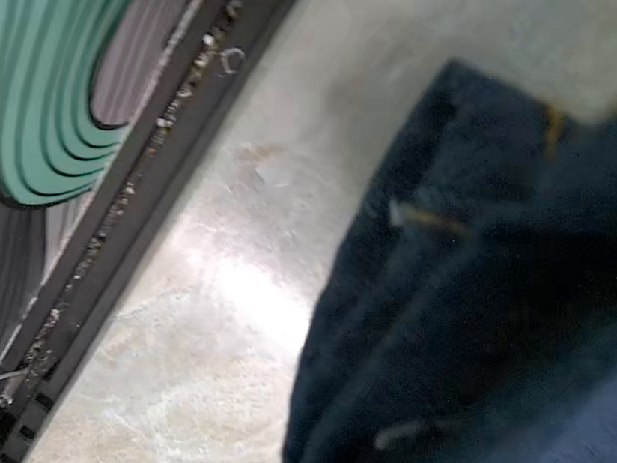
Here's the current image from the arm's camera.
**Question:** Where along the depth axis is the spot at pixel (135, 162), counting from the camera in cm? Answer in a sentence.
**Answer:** The picture puts the spot at pixel (135, 162) at a depth of 25.1 cm.

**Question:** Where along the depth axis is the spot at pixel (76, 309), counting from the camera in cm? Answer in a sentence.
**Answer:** The picture puts the spot at pixel (76, 309) at a depth of 28.6 cm.

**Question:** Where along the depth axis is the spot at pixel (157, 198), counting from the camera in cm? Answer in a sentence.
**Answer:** The picture puts the spot at pixel (157, 198) at a depth of 25.3 cm.

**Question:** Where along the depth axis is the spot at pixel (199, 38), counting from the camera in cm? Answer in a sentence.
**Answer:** The picture puts the spot at pixel (199, 38) at a depth of 22.5 cm.

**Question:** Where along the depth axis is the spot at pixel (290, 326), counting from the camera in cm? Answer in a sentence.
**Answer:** The picture puts the spot at pixel (290, 326) at a depth of 25.8 cm.

